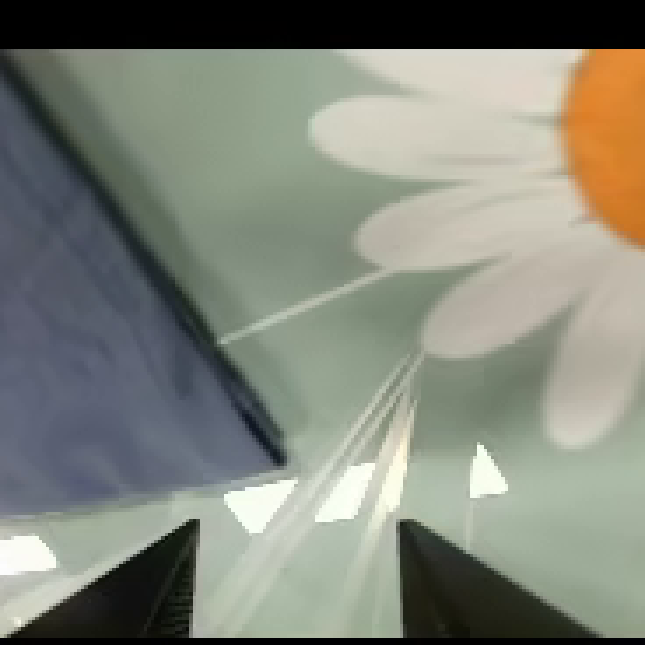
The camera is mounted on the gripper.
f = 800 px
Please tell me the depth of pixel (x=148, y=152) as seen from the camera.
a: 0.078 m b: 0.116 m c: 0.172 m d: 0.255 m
c: 0.172 m
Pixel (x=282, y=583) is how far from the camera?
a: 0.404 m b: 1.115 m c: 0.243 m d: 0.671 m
c: 0.243 m
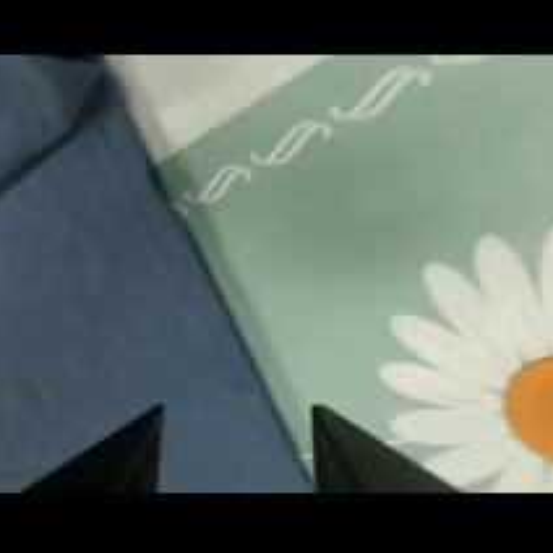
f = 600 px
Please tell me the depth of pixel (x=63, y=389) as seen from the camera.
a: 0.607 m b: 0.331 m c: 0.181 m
b: 0.331 m
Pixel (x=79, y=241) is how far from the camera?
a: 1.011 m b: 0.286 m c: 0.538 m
b: 0.286 m
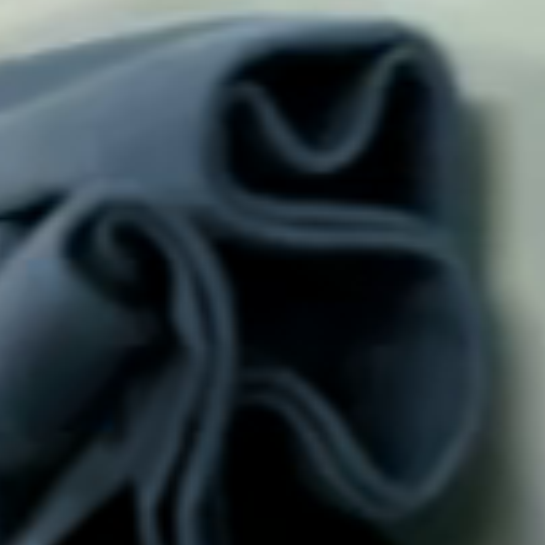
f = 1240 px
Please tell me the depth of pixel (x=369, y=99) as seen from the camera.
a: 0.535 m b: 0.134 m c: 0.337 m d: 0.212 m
b: 0.134 m
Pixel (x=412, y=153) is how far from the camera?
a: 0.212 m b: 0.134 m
b: 0.134 m
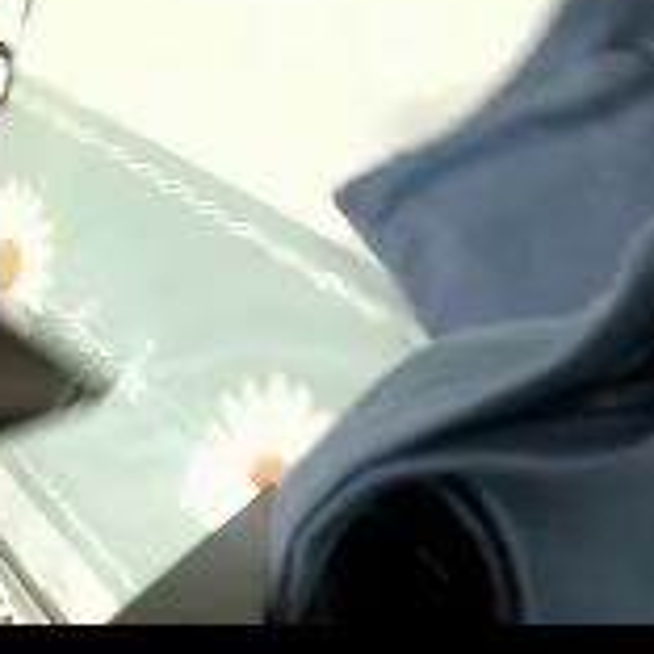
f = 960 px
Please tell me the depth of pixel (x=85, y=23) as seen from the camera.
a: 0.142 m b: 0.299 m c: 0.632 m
c: 0.632 m
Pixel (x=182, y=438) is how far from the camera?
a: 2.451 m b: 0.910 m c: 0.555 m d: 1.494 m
c: 0.555 m
